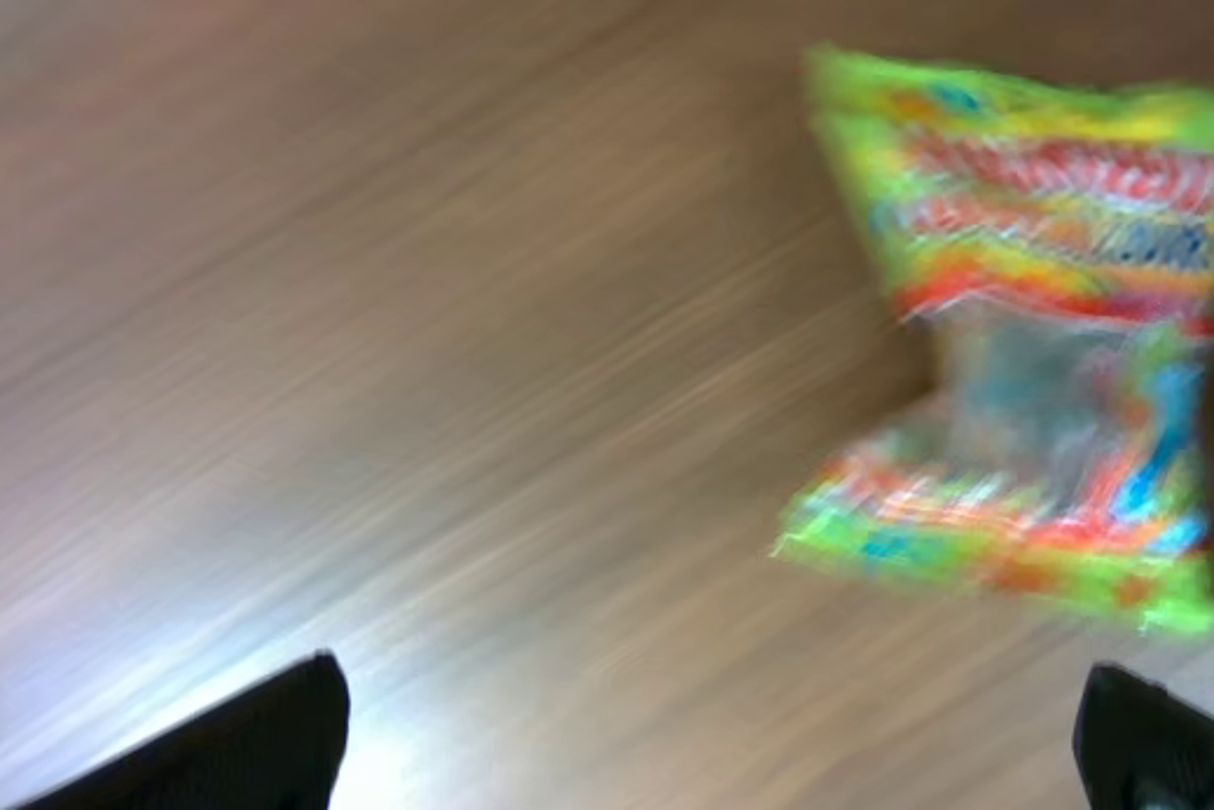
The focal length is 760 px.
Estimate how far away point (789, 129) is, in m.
0.28
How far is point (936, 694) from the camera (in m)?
0.27
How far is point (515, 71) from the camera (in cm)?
29.0
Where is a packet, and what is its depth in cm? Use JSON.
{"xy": [1058, 202], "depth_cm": 24.6}
